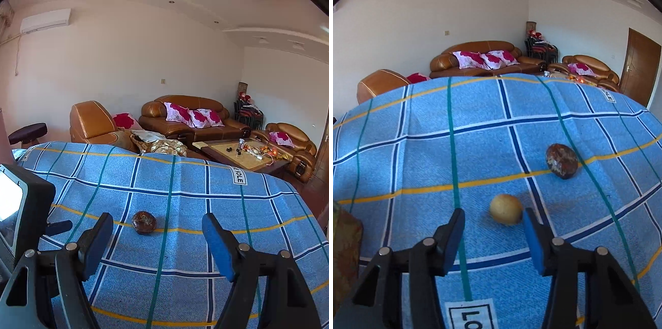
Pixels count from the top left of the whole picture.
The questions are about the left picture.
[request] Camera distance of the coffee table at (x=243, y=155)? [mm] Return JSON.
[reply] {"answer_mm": 1465}
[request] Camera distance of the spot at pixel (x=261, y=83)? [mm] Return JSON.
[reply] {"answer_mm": 3085}
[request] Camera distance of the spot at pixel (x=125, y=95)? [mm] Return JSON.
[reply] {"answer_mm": 2376}
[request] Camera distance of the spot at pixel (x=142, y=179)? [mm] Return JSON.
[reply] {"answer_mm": 318}
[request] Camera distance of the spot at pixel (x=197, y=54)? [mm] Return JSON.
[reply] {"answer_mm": 2619}
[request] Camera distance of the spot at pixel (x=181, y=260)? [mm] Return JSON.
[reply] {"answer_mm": 197}
